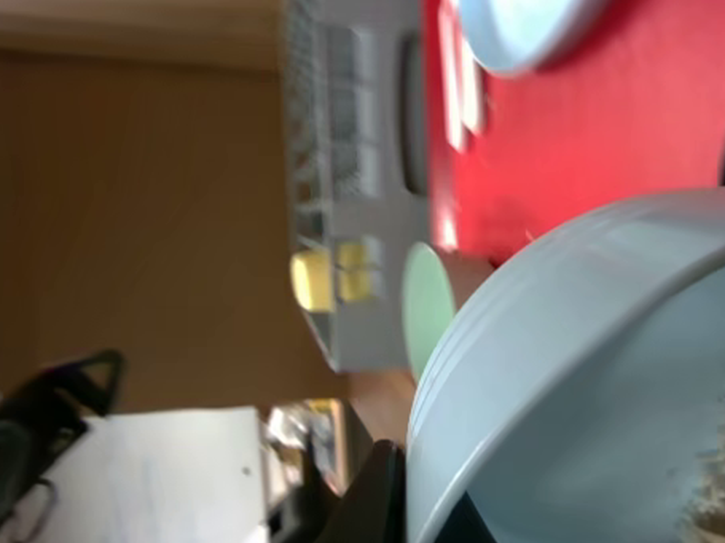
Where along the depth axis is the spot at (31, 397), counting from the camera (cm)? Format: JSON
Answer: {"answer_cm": 44.5}
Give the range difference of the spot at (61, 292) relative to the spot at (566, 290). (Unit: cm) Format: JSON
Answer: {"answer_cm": 95.2}
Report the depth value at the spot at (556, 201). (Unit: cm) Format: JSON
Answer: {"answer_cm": 27.6}
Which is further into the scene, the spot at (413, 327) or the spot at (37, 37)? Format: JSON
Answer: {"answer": "spot at (37, 37)"}
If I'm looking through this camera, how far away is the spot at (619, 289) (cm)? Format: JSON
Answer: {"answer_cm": 6.1}
